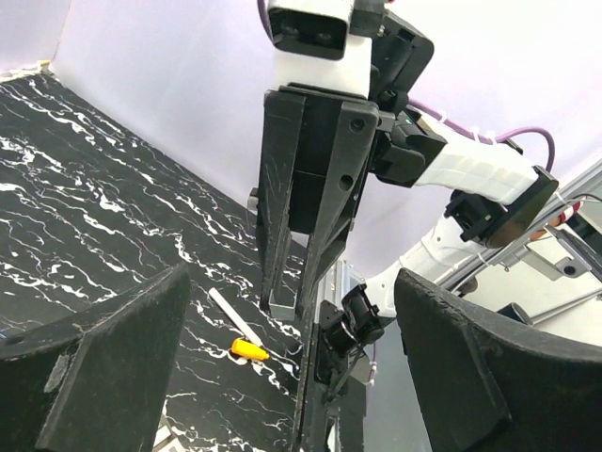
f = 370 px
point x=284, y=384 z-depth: 58.0 cm
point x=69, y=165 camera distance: 62.1 cm
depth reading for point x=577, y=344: 7.5 cm
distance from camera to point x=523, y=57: 67.4 cm
